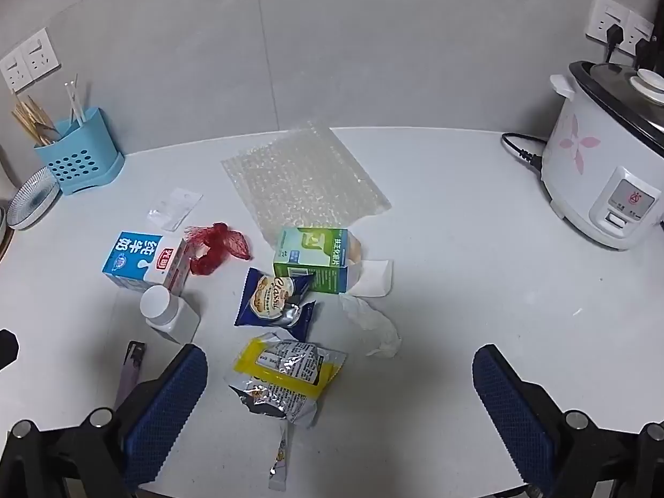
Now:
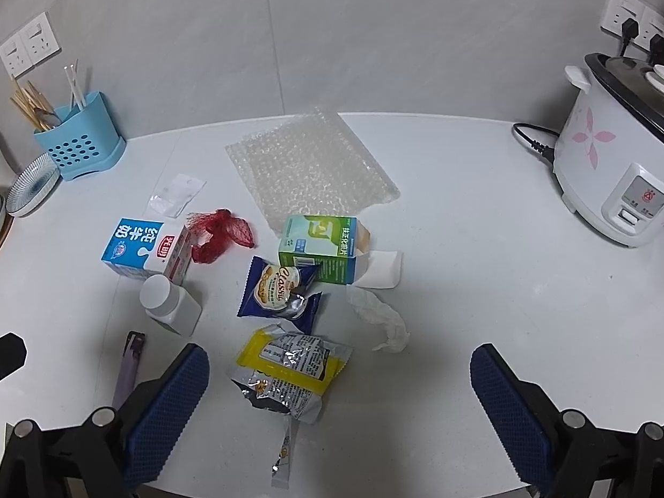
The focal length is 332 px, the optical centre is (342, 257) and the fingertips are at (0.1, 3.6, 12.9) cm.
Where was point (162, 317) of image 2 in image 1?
[162, 327]
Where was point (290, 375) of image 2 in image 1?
[286, 380]
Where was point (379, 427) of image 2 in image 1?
[373, 430]
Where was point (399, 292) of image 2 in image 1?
[391, 299]
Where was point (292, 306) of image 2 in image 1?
[287, 315]
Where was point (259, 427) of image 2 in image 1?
[256, 431]
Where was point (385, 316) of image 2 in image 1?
[376, 323]
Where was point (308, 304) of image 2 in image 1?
[302, 313]
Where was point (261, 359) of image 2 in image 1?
[257, 366]
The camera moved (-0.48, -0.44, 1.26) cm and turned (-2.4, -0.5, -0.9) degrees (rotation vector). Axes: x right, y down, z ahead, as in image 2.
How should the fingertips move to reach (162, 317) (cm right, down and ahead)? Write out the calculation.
In image 1: (162, 327)
Lens distortion: too large to triangulate
Depth ≈ 28.0 cm
Right of the camera ≈ -17.1 cm
Down from the camera ≈ 5.7 cm
Offset = (right, down, depth) - fingertips = (-17.1, 5.7, 28.0) - (0.1, 3.6, 12.9) = (-17.2, 2.1, 15.1) cm
Between the fingers? no
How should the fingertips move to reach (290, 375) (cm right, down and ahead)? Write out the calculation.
In image 1: (286, 380)
Lens distortion: too large to triangulate
Depth ≈ 28.1 cm
Right of the camera ≈ -4.6 cm
Down from the camera ≈ 10.5 cm
Offset = (right, down, depth) - fingertips = (-4.6, 10.5, 28.1) - (0.1, 3.6, 12.9) = (-4.7, 6.9, 15.2) cm
Between the fingers? no
